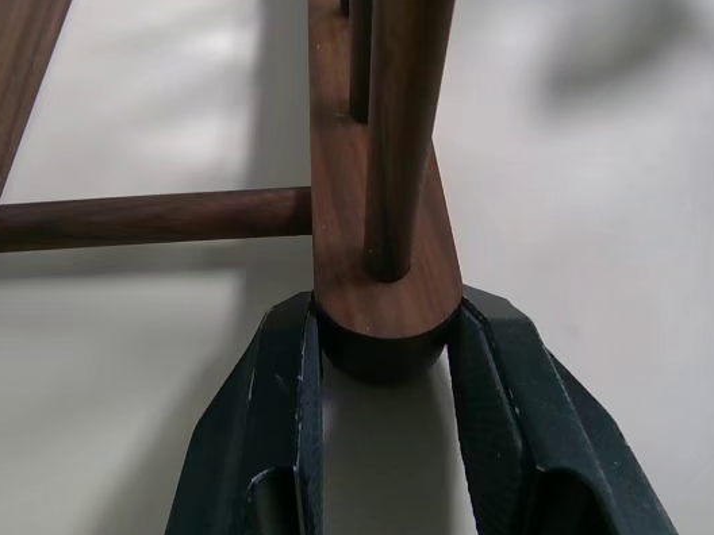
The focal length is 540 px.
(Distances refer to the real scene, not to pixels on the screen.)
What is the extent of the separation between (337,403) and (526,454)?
1.79 inches

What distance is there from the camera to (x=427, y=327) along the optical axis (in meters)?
0.083

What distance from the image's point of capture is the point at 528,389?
6.8 centimetres

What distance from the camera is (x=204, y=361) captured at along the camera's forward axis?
0.104 m

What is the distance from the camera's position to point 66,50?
5.95 inches

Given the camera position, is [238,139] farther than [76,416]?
Yes

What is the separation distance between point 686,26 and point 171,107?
0.539 ft

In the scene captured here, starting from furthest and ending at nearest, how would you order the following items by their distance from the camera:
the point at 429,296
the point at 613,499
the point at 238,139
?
the point at 238,139, the point at 429,296, the point at 613,499

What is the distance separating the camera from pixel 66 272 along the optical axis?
0.110 meters

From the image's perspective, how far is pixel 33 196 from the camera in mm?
126

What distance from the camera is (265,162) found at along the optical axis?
0.135 metres

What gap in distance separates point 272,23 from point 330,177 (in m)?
0.088

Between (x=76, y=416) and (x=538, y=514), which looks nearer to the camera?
(x=538, y=514)

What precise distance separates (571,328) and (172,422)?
7.9 cm

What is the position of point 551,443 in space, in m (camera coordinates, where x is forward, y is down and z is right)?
(0.063, 0.020, 0.022)

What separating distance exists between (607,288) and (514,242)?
21 millimetres

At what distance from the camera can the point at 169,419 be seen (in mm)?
97

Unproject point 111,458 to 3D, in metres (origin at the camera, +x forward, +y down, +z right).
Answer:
(0.093, 0.034, -0.043)

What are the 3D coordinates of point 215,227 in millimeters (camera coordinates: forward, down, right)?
(104, -8, -28)

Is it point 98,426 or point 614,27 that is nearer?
point 98,426

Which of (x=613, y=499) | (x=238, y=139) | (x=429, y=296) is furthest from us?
(x=238, y=139)

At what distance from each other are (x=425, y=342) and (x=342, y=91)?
0.061m

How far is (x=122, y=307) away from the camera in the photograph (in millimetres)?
109
